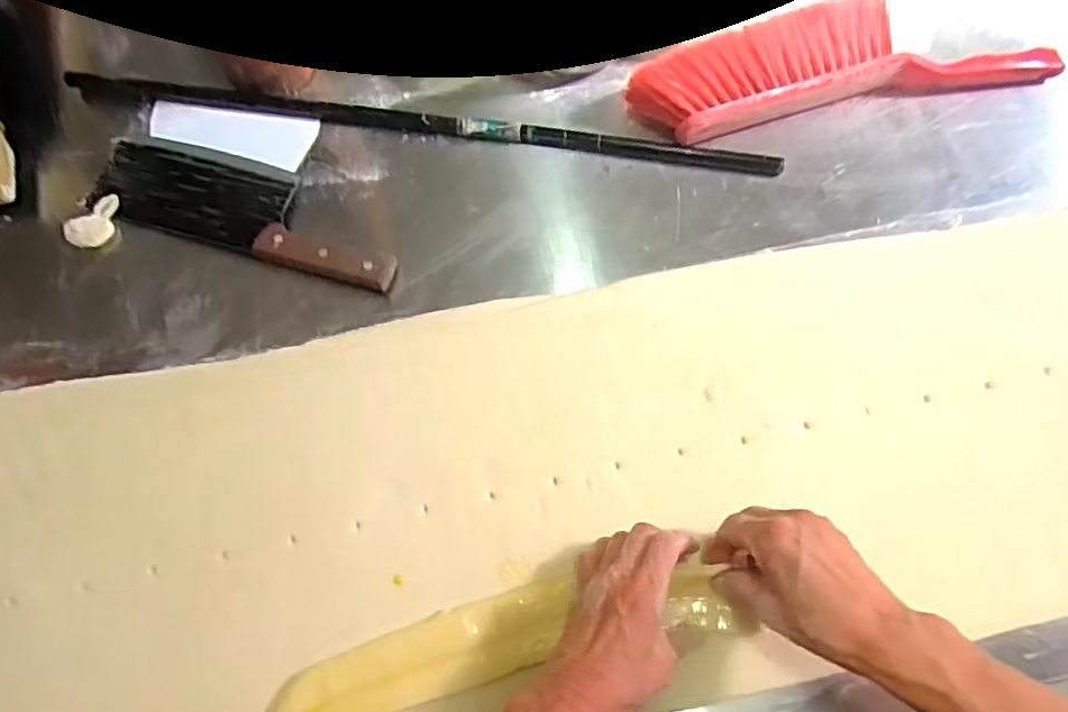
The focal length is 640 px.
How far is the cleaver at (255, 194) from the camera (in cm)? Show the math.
Edge pixels: (98, 178), (398, 266)
Physical span ≈ 27.0 cm
Span in pixels = √((398 - 98)² + (266 - 178)²) = 313 px
Distance = focal length · physical span / span in pixels = 640 · 27.0 / 313 = 55.2 cm
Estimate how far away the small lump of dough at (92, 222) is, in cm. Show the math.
Edge pixels: (64, 237), (119, 200)
Physical span ≈ 5.8 cm
Span in pixels = √((119 - 64)² + (237 - 200)²) = 66 px
Distance = focal length · physical span / span in pixels = 640 · 5.8 / 66 = 56.2 cm
